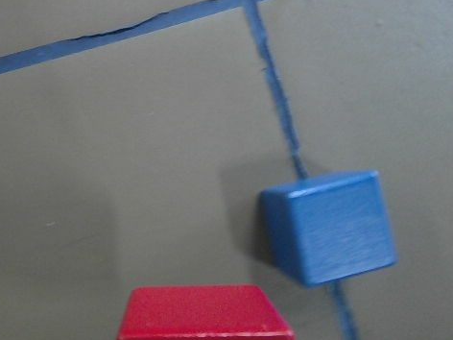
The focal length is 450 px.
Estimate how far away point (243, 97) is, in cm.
28.2
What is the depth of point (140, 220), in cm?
26.9
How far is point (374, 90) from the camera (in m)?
0.29
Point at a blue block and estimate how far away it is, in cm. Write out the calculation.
Position in the image: (327, 222)
Opposite edges: (270, 241), (386, 214)
Apparent size = √((386 − 270)² + (241 − 214)²) = 119 px
Physical size ≈ 6.6 cm
Distance = focal length × physical size / apparent size = 450 × 6.6 / 119 = 25.0 cm
